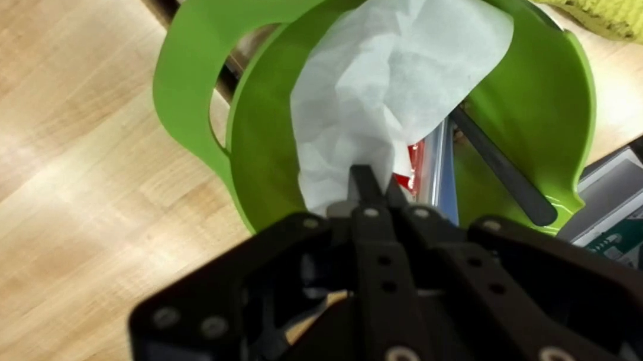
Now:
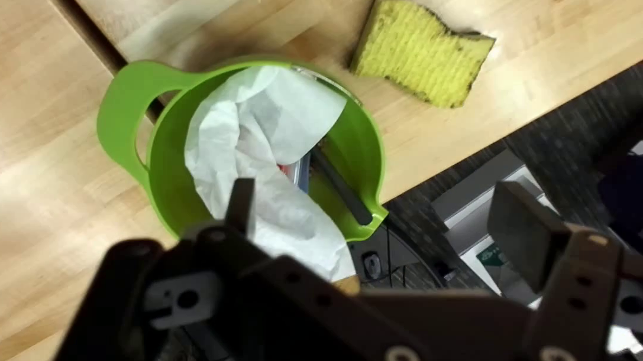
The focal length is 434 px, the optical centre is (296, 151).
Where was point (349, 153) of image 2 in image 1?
[514, 120]
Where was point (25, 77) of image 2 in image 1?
[56, 43]
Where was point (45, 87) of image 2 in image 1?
[83, 55]
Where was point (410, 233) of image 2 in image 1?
hidden
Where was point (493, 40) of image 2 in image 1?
out of view
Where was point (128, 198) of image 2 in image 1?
[195, 199]
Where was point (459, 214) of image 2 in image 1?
hidden
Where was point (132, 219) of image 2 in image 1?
[201, 227]
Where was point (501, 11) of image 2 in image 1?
out of view
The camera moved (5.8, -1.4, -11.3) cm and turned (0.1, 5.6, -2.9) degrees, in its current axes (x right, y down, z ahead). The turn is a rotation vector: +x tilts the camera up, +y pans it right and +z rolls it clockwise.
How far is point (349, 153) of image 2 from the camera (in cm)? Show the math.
Same point in image 1: (514, 120)
Lens distortion: small
Corrected for the turn = (514, 120) rotated by (-0.1, -5.6, 2.9) degrees = (464, 132)
Shift in x = 464 - 349 = 115 px
Pixels from centre = 464 - 296 = 168 px
Depth = (focal length × move right - pixels from centre × move ahead) / shift = (434 × 5.8 - 168 × (-11.3)) / 115 = (2517.2 - (-1898.4)) / 115 = 4415.6 / 115 = 38.4 cm
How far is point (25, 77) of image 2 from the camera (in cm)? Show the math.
Same point in image 1: (56, 43)
Lens distortion: small
Corrected for the turn = (56, 43) rotated by (-0.1, -5.6, 2.9) degrees = (4, 23)
Shift in y = 23 - 77 = -54 px
Pixels from centre = 23 - 151 = -128 px
Depth = (focal length × move down - pixels from centre × move ahead) / shift = (434 × (-1.4) - (-128) × (-11.3)) / (-54) = (-607.6 - 1446.4) / (-54) = -2054 / (-54) = 38.0 cm
